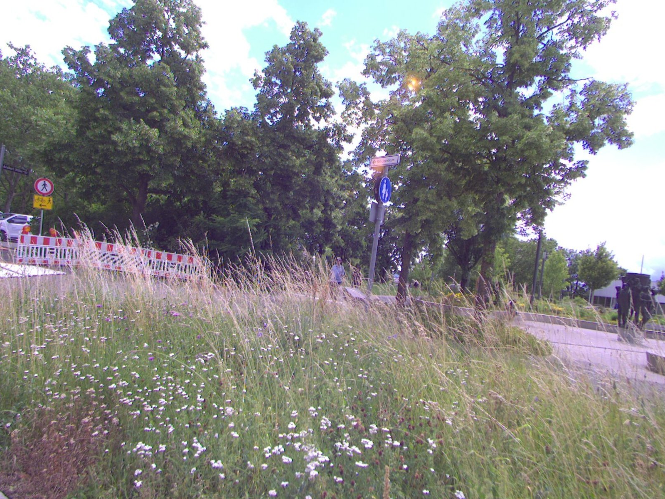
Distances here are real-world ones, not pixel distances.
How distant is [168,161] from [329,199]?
305 inches

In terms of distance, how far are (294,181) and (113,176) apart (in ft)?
28.6

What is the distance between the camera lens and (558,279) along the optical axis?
4315 cm

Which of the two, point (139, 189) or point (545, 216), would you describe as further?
point (139, 189)

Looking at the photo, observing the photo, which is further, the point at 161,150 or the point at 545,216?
the point at 161,150

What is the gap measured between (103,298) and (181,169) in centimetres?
1320

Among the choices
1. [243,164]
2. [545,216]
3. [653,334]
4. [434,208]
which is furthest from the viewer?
[653,334]

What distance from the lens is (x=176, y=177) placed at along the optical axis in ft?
55.5

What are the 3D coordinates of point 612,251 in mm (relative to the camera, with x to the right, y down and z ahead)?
(21212, 186, 31915)

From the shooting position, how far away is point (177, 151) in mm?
17612

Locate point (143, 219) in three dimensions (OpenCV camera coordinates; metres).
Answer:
(-8.82, -1.34, 18.87)

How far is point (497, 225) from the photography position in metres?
11.7

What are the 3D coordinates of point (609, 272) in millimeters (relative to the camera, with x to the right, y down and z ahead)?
(20829, 1666, 31633)

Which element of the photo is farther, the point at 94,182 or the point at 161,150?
the point at 94,182

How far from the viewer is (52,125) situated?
59.2 ft

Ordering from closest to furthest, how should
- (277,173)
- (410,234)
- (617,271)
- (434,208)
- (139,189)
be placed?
(434,208)
(410,234)
(277,173)
(139,189)
(617,271)

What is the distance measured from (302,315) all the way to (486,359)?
315 centimetres

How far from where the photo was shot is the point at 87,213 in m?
19.4

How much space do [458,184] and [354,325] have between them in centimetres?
985

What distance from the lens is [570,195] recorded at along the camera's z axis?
24969 millimetres

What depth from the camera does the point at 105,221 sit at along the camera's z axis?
1791cm

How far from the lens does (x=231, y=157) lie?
17.0m

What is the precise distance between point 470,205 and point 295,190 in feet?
25.0
